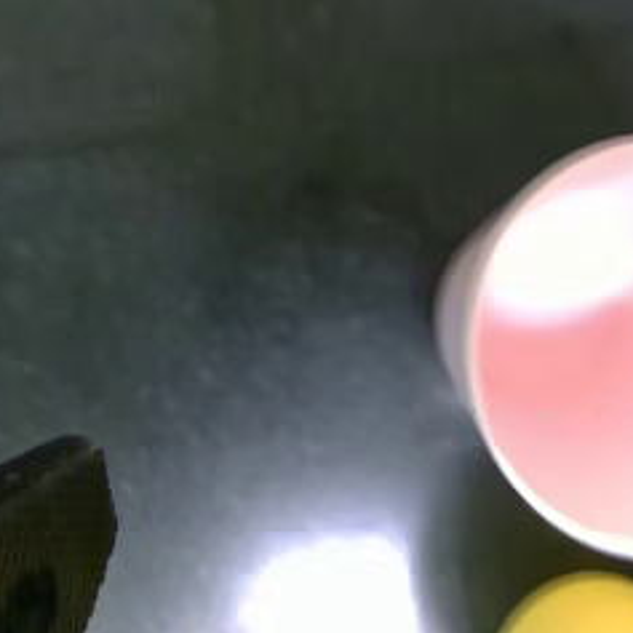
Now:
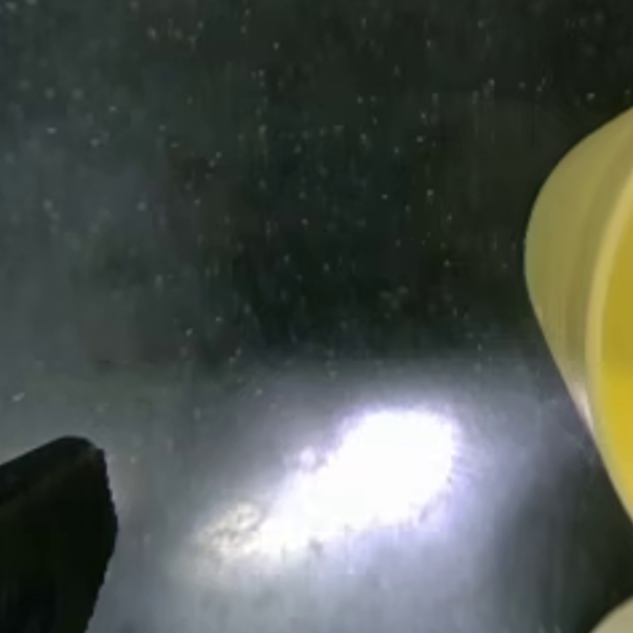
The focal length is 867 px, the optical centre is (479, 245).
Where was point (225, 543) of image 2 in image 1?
out of view
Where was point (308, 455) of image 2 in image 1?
out of view
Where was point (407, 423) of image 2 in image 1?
out of view
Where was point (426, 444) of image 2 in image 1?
out of view
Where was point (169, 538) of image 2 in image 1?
out of view
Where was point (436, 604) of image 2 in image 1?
out of view
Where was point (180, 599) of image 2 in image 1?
out of view
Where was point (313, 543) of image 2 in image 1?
out of view
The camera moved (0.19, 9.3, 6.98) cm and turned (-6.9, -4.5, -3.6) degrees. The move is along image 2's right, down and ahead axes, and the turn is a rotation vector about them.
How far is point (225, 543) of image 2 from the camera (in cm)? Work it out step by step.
In image 1: out of view, so can't triangulate
Depth by eye ≈ 17.3 cm
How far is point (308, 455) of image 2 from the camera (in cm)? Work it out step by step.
In image 1: out of view, so can't triangulate
Depth by eye ≈ 17.5 cm
